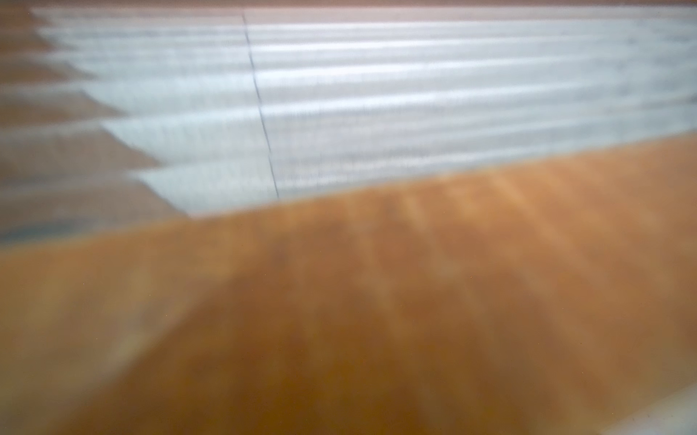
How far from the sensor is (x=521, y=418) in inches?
2.54

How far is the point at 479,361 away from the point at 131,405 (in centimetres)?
10.8

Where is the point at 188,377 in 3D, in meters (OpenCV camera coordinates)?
(-0.047, 0.047, 0.074)

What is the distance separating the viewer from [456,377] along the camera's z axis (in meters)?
0.075

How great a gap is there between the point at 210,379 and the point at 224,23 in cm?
24.7

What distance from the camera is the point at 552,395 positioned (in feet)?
0.213

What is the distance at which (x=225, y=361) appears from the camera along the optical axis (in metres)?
0.080

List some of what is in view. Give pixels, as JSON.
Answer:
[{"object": "blurred shelf rail", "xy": [376, 301]}]

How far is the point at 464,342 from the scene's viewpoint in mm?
79

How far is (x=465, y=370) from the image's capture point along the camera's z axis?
3.05 inches

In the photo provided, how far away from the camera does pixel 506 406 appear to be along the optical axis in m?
0.070

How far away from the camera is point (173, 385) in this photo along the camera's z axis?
0.069m

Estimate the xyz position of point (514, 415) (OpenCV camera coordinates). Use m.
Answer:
(0.047, 0.052, 0.067)
